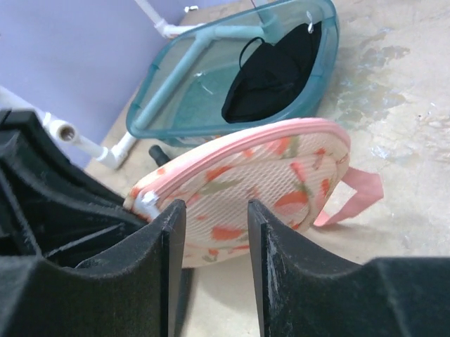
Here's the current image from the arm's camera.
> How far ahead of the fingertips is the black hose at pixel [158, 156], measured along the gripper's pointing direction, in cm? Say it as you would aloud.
twenty-nine centimetres
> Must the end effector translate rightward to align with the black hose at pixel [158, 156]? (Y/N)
N
